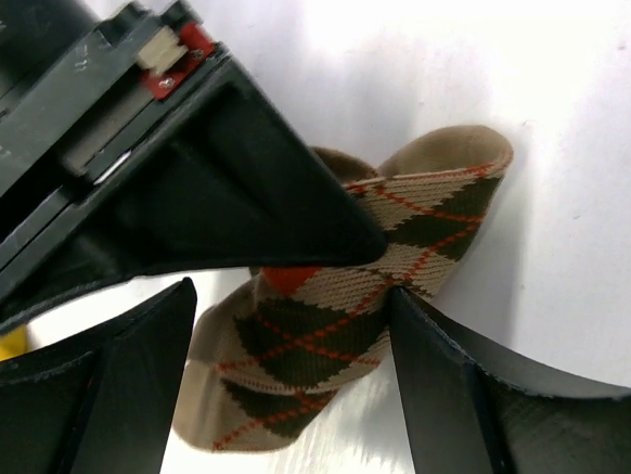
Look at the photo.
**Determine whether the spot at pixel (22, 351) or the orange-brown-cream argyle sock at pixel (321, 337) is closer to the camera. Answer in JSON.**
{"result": "orange-brown-cream argyle sock at pixel (321, 337)"}

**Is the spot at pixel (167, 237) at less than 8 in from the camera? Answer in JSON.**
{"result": true}

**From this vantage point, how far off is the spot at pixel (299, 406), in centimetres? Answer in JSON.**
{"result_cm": 15.1}

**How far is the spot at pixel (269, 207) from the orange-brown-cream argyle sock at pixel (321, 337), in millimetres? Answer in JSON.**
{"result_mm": 50}

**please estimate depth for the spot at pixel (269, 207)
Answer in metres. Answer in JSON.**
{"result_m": 0.123}

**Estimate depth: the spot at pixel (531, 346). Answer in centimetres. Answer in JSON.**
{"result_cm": 15.1}

